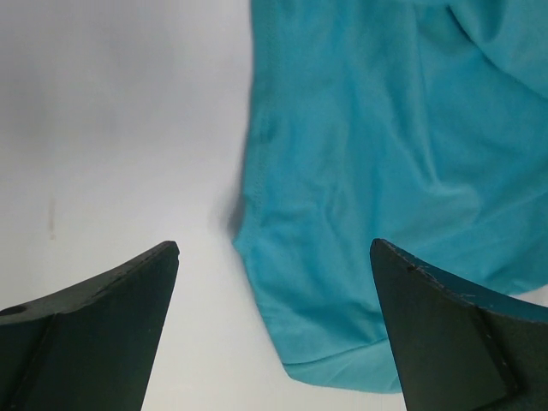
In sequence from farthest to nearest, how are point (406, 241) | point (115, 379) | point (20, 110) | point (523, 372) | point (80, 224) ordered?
point (406, 241) > point (80, 224) > point (20, 110) > point (115, 379) > point (523, 372)

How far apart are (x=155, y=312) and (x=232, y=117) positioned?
0.13 m

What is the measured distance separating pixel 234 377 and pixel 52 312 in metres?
0.24

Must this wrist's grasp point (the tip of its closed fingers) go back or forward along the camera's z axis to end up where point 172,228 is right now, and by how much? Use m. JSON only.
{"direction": "forward", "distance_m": 0.068}

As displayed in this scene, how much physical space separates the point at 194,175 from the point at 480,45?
0.795 feet

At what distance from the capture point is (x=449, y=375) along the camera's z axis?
0.08m

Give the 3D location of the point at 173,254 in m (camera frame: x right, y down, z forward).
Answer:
(-0.043, 0.021, 0.144)

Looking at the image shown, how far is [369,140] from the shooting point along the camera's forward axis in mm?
250

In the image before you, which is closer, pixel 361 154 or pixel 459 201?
pixel 361 154

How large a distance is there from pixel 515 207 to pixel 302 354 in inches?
10.02

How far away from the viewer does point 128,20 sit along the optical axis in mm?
175

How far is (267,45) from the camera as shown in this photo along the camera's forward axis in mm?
201

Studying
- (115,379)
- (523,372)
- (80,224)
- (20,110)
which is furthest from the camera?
(80,224)

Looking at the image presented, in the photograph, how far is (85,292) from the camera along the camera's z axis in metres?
0.09

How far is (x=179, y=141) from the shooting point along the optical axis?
202 millimetres

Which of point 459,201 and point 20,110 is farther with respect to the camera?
point 459,201

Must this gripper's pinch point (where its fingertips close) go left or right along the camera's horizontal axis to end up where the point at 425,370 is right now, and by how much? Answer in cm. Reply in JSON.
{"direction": "right", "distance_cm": 4.6}

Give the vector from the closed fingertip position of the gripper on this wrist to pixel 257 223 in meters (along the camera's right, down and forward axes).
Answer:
(-0.010, -0.006, 0.083)

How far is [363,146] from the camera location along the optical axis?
249 mm

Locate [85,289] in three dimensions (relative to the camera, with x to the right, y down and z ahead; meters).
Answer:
(-0.051, 0.023, 0.091)

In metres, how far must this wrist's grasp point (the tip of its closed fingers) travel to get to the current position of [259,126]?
0.09

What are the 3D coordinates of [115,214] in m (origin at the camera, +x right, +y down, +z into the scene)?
(-0.096, 0.005, 0.202)

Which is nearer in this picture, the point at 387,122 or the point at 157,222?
the point at 157,222

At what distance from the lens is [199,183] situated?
21.5 centimetres

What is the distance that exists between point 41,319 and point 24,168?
0.489ft

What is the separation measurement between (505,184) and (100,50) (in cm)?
34.8

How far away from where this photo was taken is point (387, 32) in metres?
0.23
